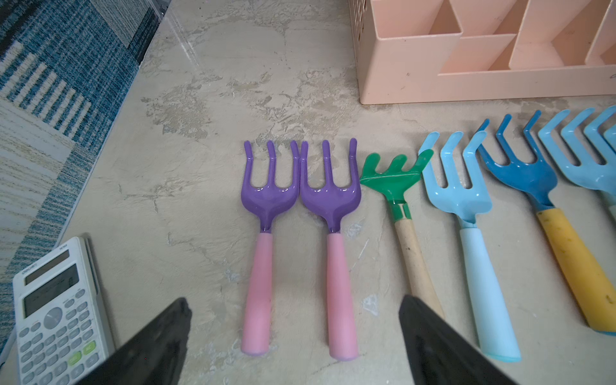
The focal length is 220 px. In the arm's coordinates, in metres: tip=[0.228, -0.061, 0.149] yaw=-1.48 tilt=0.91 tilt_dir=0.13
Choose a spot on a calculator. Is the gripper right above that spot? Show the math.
Calculator: pixel (65, 342)
Where the gripper would land: (307, 301)
Offset right in the picture ≈ -0.238 m
Offset up in the picture ≈ -0.034 m
Picture right, in the arm's axes = (cos(yaw), sin(yaw)) = (cos(-1.48), sin(-1.48)) = (0.091, -0.996)
Picture up, in the arm's axes = (-sin(yaw), cos(yaw)) = (0.996, 0.091)
Move = offset right × picture right + offset up × picture up = -0.238 × (0.091, -0.996) + (-0.034) × (0.996, 0.091) = (-0.056, 0.234) m
Goal = tip + move = (0.228, -0.061) + (-0.056, 0.234) = (0.172, 0.173) m
Distance to move = √((-0.056)² + 0.234²) = 0.241 m
Lined up (within 0.02 m)? 0.241 ≥ 0.02, so no
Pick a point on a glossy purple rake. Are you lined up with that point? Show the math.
Glossy purple rake: pixel (332, 201)
Where the gripper would land: (307, 301)
Offset right in the picture ≈ 0.032 m
Offset up in the picture ≈ 0.098 m
Picture right, in the arm's axes = (cos(yaw), sin(yaw)) = (cos(-1.48), sin(-1.48)) = (0.091, -0.996)
Picture up, in the arm's axes = (-sin(yaw), cos(yaw)) = (0.996, 0.091)
Move = offset right × picture right + offset up × picture up = 0.032 × (0.091, -0.996) + 0.098 × (0.996, 0.091) = (0.101, -0.023) m
Goal = tip + move = (0.228, -0.061) + (0.101, -0.023) = (0.329, -0.084) m
Distance to move = √(0.101² + (-0.023)²) = 0.104 m
Lined up (within 0.02 m)? 0.104 ≥ 0.02, so no
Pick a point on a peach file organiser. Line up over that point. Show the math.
Peach file organiser: pixel (437, 50)
Where the gripper would land: (307, 301)
Offset right in the picture ≈ 0.145 m
Offset up in the picture ≈ 0.223 m
Picture right, in the arm's axes = (cos(yaw), sin(yaw)) = (cos(-1.48), sin(-1.48)) = (0.091, -0.996)
Picture up, in the arm's axes = (-sin(yaw), cos(yaw)) = (0.996, 0.091)
Move = offset right × picture right + offset up × picture up = 0.145 × (0.091, -0.996) + 0.223 × (0.996, 0.091) = (0.235, -0.124) m
Goal = tip + move = (0.228, -0.061) + (0.235, -0.124) = (0.463, -0.185) m
Distance to move = √(0.235² + (-0.124)²) = 0.266 m
Lined up to begin with (within 0.02 m)? 0.266 ≥ 0.02, so no
